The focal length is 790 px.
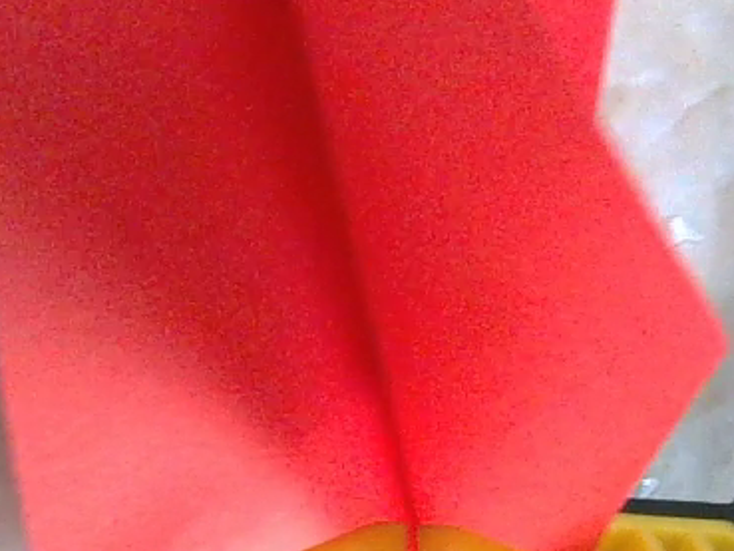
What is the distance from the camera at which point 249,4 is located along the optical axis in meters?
0.08

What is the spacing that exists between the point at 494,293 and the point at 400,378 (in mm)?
20

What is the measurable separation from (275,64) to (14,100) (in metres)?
0.03

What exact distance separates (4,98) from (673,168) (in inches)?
4.83

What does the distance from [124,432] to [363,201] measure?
0.126ft

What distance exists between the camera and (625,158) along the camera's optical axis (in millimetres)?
140

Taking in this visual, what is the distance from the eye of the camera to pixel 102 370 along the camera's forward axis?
0.283ft

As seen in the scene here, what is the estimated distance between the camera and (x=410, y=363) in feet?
0.35

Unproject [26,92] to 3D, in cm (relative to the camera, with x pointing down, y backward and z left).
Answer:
(-1.6, -7.2, 3.0)

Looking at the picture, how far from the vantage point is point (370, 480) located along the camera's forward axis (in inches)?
4.55

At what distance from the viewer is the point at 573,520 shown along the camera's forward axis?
0.400 feet

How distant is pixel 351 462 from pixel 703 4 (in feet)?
0.34

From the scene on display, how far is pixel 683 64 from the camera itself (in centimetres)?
14.2

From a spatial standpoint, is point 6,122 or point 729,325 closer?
point 6,122

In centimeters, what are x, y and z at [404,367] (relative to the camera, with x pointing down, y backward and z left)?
(1.2, -10.7, -0.5)

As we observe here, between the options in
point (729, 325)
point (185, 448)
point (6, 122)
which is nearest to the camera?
point (6, 122)

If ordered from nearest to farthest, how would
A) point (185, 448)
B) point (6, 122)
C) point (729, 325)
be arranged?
1. point (6, 122)
2. point (185, 448)
3. point (729, 325)

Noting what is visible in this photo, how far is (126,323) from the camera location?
0.281 ft

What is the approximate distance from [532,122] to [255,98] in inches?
1.23

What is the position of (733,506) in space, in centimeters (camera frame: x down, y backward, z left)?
(5.1, -16.6, -8.0)

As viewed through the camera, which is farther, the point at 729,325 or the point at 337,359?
the point at 729,325

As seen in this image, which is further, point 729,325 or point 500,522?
point 729,325

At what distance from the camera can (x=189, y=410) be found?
9.5 centimetres
